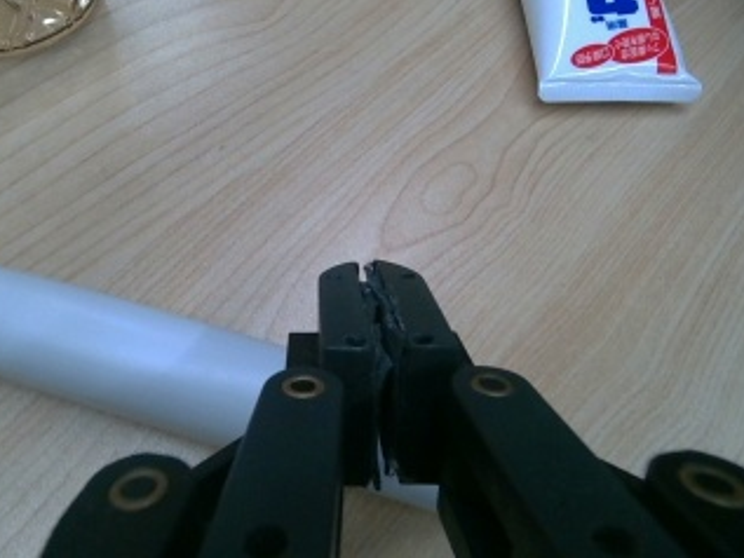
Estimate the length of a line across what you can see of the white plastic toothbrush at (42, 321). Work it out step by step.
Physical size: about 2.4 cm
Opposite edges: (25, 382), (55, 281)
Size in the image = sqrt((55 - 25)^2 + (382 - 281)^2) = 105 px
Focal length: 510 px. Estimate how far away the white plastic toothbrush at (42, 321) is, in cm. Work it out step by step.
Depth = focal length * physical size / size in the image = 510 * 2.4 / 105 = 11.7 cm
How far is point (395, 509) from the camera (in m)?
0.112
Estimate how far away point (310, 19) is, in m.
0.190
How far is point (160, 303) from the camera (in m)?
0.135
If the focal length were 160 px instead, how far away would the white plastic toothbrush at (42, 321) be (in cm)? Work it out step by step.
Depth = focal length * physical size / size in the image = 160 * 2.4 / 105 = 3.7 cm
